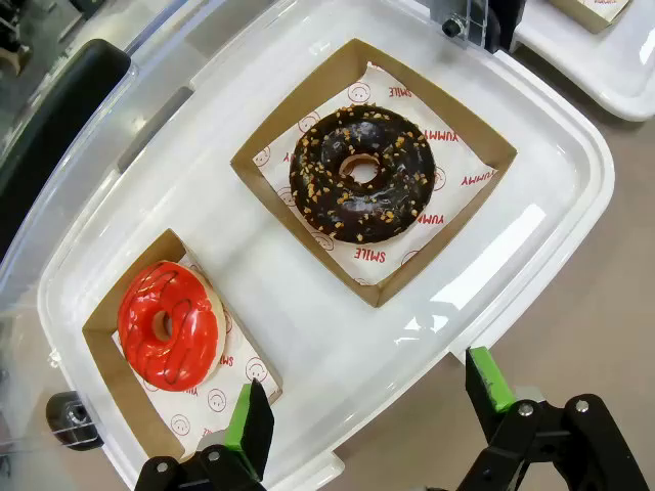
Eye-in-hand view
If you measured both the red-glazed donut located at (167, 288) and the cardboard box located at (344, 67), which would turn out narrower?
the red-glazed donut
Is the chocolate donut located at (355, 212) too wide to fit between gripper fingers opened all the way to 2 inches?
yes
Is the red-glazed donut located at (167, 288) to the left or right of the cardboard box located at (344, 67) in the image?
left
For the chocolate donut located at (355, 212) to reach the cardboard box located at (344, 67), which vertical direction in the image does it need to move?
up
Does the white paper liner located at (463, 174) need to be pushed right or left to be horizontally centred in the photo?
left
Direction in the image for moving the red-glazed donut located at (167, 288) to the cardboard box located at (344, 67)? Answer up or down.
up
Imagine someone sliding the white paper liner over to the chocolate donut located at (355, 212). Right or left, in the image?
left
